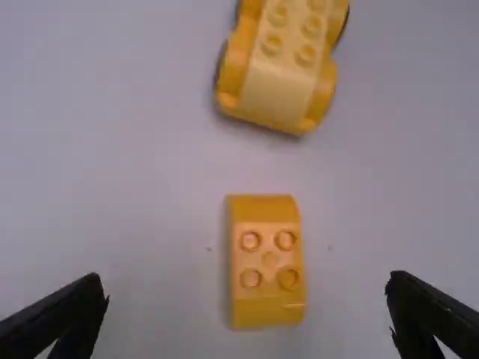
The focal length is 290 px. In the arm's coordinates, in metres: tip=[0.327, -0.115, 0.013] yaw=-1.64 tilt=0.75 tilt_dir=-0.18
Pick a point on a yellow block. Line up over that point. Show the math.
Yellow block: pixel (269, 262)
Where the gripper would land: (240, 283)
Error right in the image: about 0.012 m
Error up in the image: about 0.010 m
Image right, in the arm's axes = (cos(yaw), sin(yaw)) = (cos(-1.64), sin(-1.64)) = (-0.069, -0.998)
Image up, in the arm's axes = (-sin(yaw), cos(yaw)) = (0.998, -0.069)
Move = error right * image right + error up * image up = 0.012 * (-0.069, -0.998) + 0.010 * (0.998, -0.069) = (0.009, -0.013) m
Target = tip + move = (0.327, -0.115) + (0.009, -0.013) = (0.336, -0.128) m
Distance to move = sqrt(0.009^2 + (-0.013)^2) = 0.016 m
Lined up before moving (within 0.02 m)? 0.016 < 0.02, so yes
